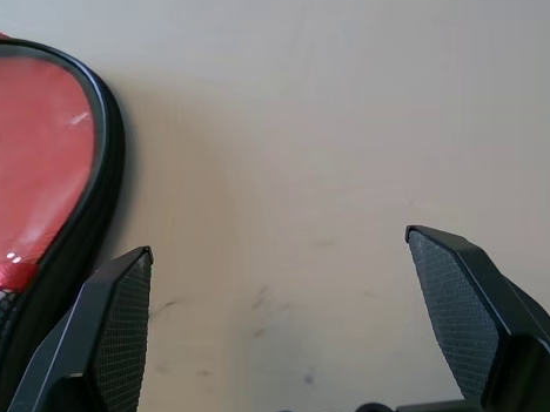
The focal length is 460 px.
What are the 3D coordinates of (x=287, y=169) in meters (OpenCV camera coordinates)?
(0.006, -0.017, 0.222)

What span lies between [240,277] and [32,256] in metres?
0.09

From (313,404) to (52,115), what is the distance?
0.19 meters

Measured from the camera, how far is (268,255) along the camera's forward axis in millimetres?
202

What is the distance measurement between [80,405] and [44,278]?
12.0 centimetres

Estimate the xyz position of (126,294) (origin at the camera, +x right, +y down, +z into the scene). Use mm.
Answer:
(-34, 20, 106)

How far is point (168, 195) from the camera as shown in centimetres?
22.1

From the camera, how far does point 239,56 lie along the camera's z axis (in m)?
0.26

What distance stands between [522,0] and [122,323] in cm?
27.7

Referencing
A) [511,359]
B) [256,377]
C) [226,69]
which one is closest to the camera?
[511,359]

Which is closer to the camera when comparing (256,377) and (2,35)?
(256,377)

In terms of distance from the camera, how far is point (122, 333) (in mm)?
100

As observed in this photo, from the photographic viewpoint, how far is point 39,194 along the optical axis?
8.44 inches

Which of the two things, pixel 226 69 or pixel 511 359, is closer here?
pixel 511 359

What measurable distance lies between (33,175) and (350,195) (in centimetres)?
15.0

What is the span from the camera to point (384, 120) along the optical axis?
0.753 feet

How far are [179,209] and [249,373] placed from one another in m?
0.08

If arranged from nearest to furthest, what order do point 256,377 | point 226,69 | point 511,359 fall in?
point 511,359, point 256,377, point 226,69

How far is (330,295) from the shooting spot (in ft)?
0.62

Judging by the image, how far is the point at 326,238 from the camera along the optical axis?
20.3cm

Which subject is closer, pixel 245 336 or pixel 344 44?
pixel 245 336

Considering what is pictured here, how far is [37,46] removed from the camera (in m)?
0.27

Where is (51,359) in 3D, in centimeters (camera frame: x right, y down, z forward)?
(-4.1, 2.8, 8.3)
